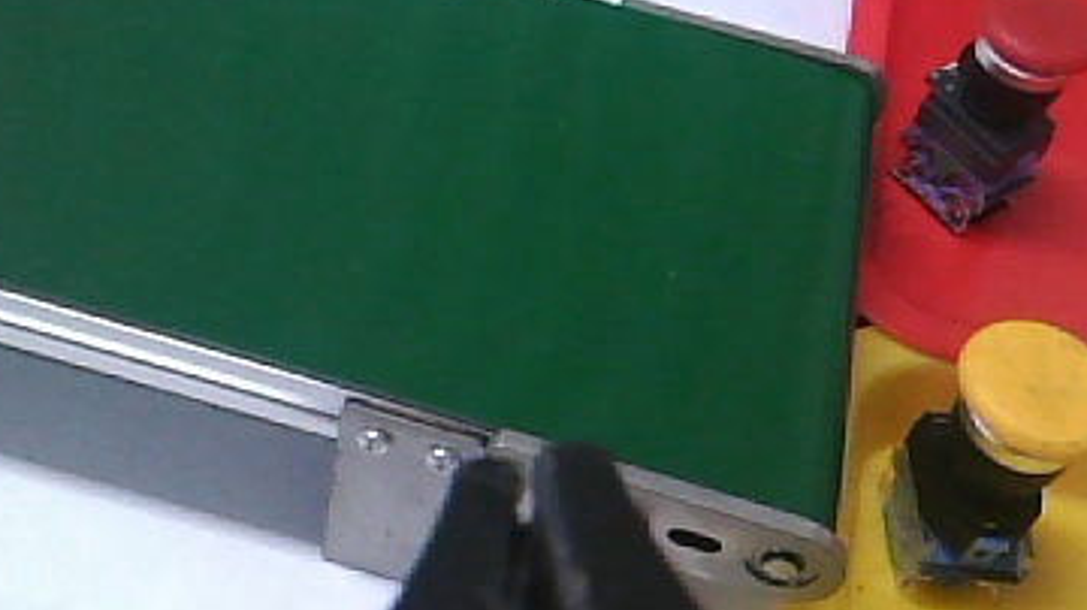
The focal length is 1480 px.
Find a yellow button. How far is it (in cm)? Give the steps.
Position in the image: (1040, 394)
Endpoints: (1006, 324), (1073, 459)
Size in the image = √((1073 − 1006)² + (459 − 324)²) = 151 px
Physical size ≈ 3.5 cm
Distance from the camera = focal length × physical size ÷ size in the image = 1480 × 3.5 ÷ 151 = 34.3 cm
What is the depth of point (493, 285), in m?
0.348
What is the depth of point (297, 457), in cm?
38.8
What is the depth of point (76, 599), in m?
0.352
